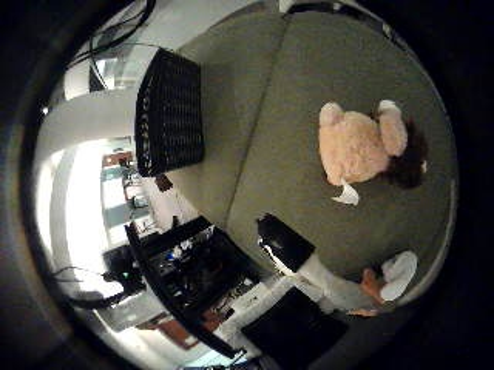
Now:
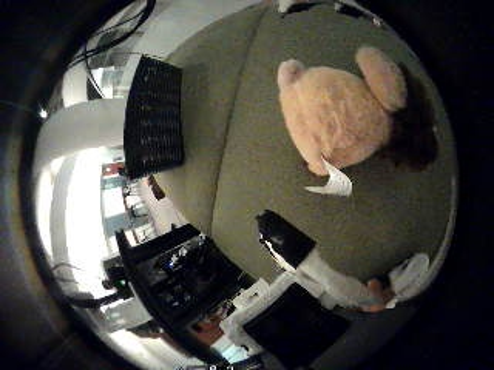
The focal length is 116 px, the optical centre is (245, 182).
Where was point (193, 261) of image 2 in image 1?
[200, 252]
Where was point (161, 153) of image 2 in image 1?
[180, 152]
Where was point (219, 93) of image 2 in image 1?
[244, 97]
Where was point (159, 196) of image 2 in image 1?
[165, 188]
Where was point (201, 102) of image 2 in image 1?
[223, 103]
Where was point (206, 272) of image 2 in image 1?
[212, 262]
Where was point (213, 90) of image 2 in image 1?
[237, 93]
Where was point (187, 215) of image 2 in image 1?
[201, 209]
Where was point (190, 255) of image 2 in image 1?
[198, 247]
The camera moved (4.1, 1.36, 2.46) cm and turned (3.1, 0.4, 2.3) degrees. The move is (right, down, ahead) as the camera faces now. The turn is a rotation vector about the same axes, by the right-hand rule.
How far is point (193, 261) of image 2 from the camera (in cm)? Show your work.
In image 1: (200, 252)
Lens distortion: too large to triangulate
Estimated depth: about 54.3 cm
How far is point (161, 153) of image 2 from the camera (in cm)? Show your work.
In image 1: (180, 152)
Lens distortion: too large to triangulate
Estimated depth: about 22.6 cm
